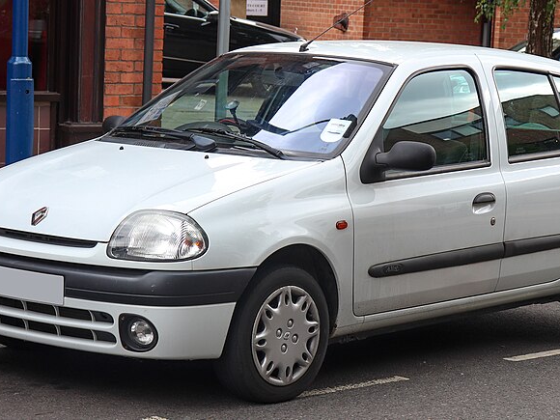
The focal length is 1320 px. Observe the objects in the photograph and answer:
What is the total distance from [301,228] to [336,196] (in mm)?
308

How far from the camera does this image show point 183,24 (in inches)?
643

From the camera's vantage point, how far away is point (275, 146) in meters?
6.09

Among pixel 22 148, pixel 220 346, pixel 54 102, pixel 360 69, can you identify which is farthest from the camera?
pixel 54 102

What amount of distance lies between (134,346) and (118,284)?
11.1 inches

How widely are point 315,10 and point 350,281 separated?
1904 cm

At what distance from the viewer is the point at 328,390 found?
20.0 feet

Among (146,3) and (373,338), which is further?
(146,3)

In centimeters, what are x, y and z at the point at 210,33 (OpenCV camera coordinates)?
(-87, -220, 1640)

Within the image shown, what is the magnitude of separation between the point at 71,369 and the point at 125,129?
49.4 inches

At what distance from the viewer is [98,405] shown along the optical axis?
5.61 metres

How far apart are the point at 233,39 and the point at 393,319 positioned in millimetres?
11019

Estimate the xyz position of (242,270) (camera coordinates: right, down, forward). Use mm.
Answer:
(-153, 250, 5420)

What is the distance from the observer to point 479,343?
7.44 meters

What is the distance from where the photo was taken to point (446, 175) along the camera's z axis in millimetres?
6455

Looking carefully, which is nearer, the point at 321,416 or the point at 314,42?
the point at 321,416

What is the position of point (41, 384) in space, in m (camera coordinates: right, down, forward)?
(-1.07, 0.78, 5.92)

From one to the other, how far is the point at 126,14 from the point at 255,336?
6.49 metres

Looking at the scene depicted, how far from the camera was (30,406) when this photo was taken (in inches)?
218

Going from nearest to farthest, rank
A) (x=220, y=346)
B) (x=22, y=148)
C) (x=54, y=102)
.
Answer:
(x=220, y=346)
(x=22, y=148)
(x=54, y=102)

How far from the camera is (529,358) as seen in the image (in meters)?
7.07

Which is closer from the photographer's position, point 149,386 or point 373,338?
point 149,386

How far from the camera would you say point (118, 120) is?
22.7ft
